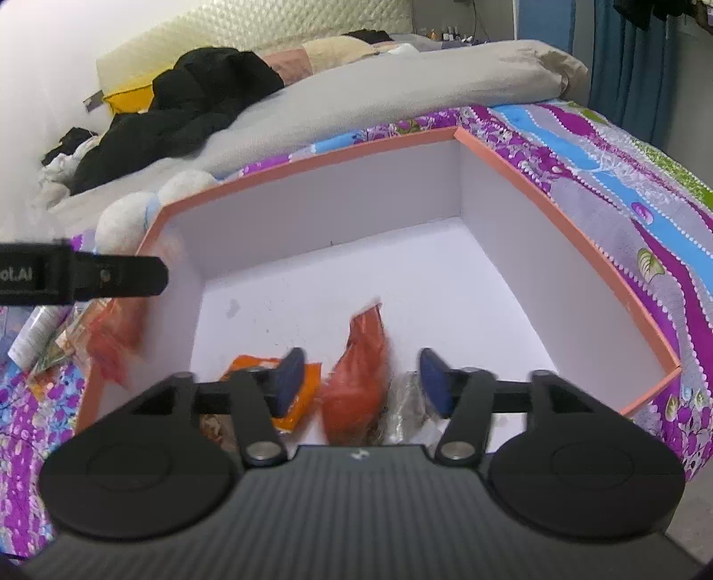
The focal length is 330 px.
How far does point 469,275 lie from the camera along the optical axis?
32.5 cm

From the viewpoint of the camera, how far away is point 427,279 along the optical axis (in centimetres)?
33.2

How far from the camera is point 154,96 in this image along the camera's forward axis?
2.292ft

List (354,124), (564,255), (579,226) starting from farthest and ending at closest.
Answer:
(354,124), (579,226), (564,255)

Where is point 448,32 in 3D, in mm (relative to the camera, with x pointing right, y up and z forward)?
(526, 1476, 1567)

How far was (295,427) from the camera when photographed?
23.3 centimetres

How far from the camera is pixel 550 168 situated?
427 millimetres

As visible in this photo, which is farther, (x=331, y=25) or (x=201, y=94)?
(x=331, y=25)

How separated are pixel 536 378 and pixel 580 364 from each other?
15.8 centimetres

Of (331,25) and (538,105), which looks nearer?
(538,105)

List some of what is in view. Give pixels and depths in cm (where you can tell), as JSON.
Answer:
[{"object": "dark red wrapper", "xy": [363, 370]}, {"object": "pink box", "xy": [562, 219], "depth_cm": 19.2}, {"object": "orange packet", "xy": [303, 393]}]

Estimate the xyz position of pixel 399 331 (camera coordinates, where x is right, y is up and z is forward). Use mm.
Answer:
(34, -50, 295)

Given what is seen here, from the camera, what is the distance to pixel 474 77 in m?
0.601

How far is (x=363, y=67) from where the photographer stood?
2.422 ft

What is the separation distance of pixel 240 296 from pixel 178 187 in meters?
0.178

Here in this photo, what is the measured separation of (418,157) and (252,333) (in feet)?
0.820

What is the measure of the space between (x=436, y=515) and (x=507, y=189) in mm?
263

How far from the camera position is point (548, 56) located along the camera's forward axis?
25.00 inches
